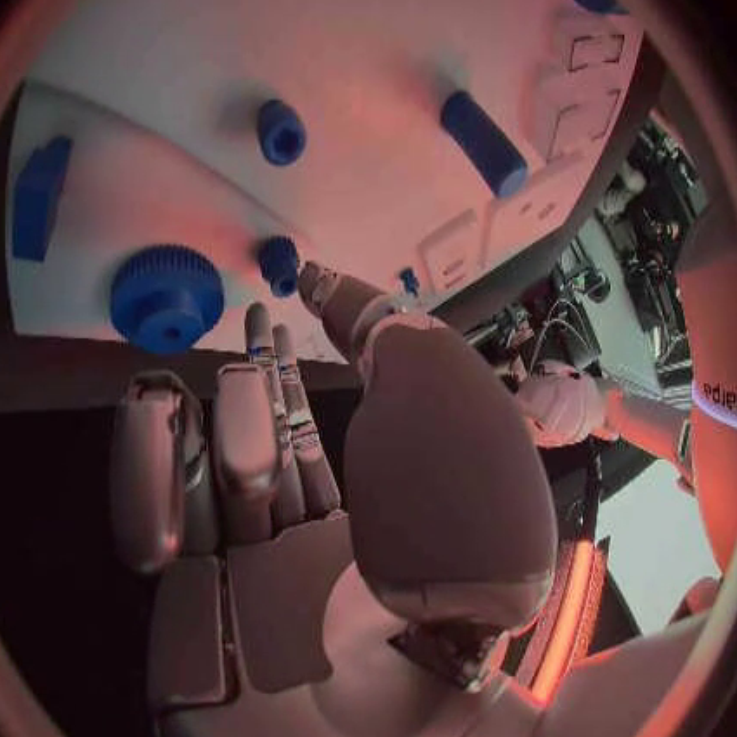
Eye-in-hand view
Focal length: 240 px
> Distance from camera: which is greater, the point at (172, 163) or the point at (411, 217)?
point at (411, 217)
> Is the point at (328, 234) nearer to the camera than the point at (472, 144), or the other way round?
point at (472, 144)
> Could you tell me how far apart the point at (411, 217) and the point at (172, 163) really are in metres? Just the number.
0.129
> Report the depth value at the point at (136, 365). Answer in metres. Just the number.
0.121
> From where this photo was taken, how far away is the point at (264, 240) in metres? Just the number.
0.107
